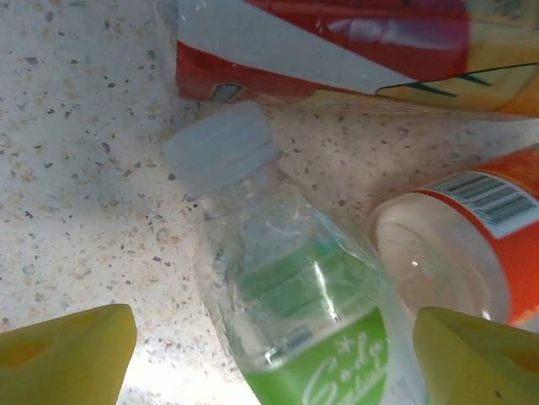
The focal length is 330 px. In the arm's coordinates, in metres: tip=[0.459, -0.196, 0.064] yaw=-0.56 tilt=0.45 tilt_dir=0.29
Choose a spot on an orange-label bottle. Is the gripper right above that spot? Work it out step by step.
Orange-label bottle: at (472, 245)
Spot straight below the gripper: (273, 322)
Gap right in the picture ~ 0.060 m
Gap up in the picture ~ 0.020 m
Picture right, in the arm's axes = (cos(yaw), sin(yaw)) = (cos(-0.56), sin(-0.56)) = (0.847, -0.531)
Picture up, in the arm's axes = (-sin(yaw), cos(yaw)) = (0.531, 0.847)
Move = gap right * picture right + gap up * picture up = 0.060 * (0.847, -0.531) + 0.020 * (0.531, 0.847) = (0.061, -0.015) m
New position = tip + move = (0.459, -0.196) + (0.061, -0.015) = (0.520, -0.211) m
Distance to move = sqrt(0.061**2 + (-0.015)**2) = 0.063 m
Lined up (within 0.02 m)? 0.063 >= 0.02, so no
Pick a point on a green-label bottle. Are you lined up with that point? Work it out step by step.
Green-label bottle: at (278, 253)
Spot straight below the gripper: (273, 322)
Gap right in the picture ~ 0.001 m
Gap up in the picture ~ 0.021 m
Picture right, in the arm's axes = (cos(yaw), sin(yaw)) = (cos(-0.56), sin(-0.56)) = (0.847, -0.531)
Picture up, in the arm's axes = (-sin(yaw), cos(yaw)) = (0.531, 0.847)
Move = gap right * picture right + gap up * picture up = 0.001 * (0.847, -0.531) + 0.021 * (0.531, 0.847) = (0.012, 0.017) m
New position = tip + move = (0.459, -0.196) + (0.012, 0.017) = (0.471, -0.179) m
Distance to move = sqrt(0.012**2 + 0.017**2) = 0.021 m
Lined up (within 0.02 m)? 0.021 >= 0.02, so no
